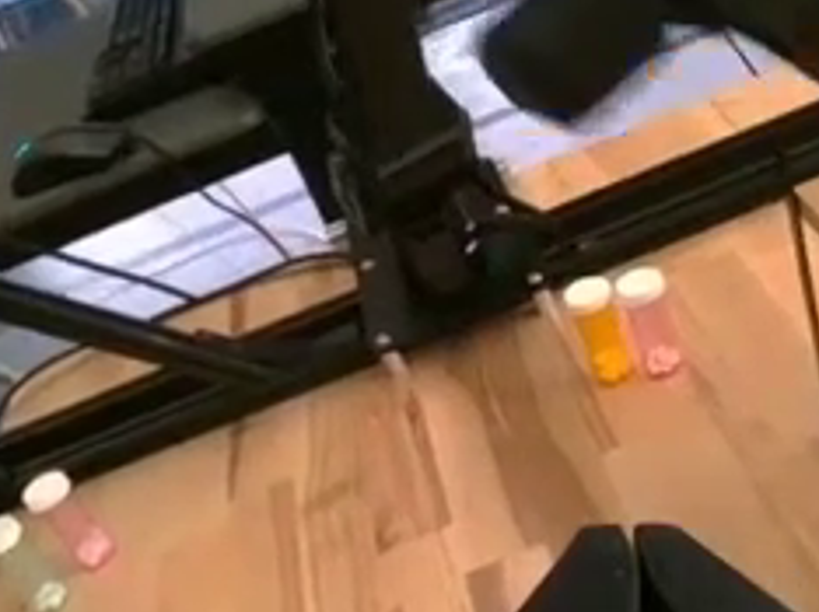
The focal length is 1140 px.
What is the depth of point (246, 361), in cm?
74.9
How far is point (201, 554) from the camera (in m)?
0.659
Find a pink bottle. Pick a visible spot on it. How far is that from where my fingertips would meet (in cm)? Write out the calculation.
Where the fingertips would meet: at (647, 567), depth ~ 10.9 cm
Pink bottle: at (50, 501), depth ~ 65.0 cm
Forward = object depth - fingertip depth = 65.0 - 10.9 = 54.1 cm
Right of the fingertips ~ -29.0 cm
Down from the fingertips ~ 5.5 cm
Distance = sqrt(forward**2 + right**2 + down**2) = sqrt(54.1**2 + (-29.0)**2 + 5.5**2) = 61.6 cm
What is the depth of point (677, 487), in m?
0.581
